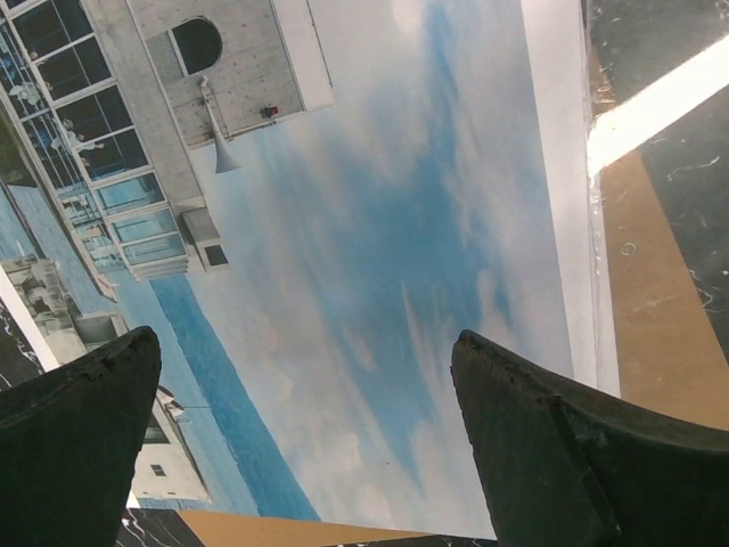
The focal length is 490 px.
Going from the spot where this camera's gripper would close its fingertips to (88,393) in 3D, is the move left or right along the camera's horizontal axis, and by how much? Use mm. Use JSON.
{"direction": "left", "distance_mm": 39}

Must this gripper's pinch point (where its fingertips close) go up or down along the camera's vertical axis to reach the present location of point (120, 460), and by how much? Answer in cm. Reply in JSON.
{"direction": "down", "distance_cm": 2.6}

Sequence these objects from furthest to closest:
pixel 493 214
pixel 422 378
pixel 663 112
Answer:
pixel 422 378 → pixel 493 214 → pixel 663 112

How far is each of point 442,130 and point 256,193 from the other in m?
0.074

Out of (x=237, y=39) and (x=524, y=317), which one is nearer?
(x=237, y=39)

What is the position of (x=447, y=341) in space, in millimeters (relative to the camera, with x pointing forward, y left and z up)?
(199, -32, -27)

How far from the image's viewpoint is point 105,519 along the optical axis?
104 millimetres

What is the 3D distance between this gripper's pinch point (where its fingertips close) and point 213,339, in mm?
100

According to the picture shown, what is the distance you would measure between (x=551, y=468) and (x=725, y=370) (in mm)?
123

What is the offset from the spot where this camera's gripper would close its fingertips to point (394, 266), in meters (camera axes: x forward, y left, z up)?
(0.042, -0.029, 0.022)

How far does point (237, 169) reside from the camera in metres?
0.188

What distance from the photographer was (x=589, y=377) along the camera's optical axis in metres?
0.191

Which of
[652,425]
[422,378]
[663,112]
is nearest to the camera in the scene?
[652,425]

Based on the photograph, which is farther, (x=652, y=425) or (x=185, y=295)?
(x=185, y=295)

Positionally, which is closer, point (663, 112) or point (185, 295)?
point (663, 112)

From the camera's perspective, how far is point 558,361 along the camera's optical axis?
0.628ft

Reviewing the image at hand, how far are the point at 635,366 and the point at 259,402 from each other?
162 mm

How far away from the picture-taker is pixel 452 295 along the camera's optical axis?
0.190 m

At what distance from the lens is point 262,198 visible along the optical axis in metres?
0.191

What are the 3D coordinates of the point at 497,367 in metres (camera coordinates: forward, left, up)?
(0.117, -0.030, -0.022)

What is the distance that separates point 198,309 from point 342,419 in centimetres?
8.6

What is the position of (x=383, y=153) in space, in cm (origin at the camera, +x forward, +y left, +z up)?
(17.2, -0.6, 4.2)

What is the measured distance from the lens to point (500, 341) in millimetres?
193

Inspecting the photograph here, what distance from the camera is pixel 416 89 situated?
0.527ft

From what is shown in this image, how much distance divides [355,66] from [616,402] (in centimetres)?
12.3

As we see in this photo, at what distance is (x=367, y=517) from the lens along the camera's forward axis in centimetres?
25.9

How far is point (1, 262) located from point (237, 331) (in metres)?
0.143
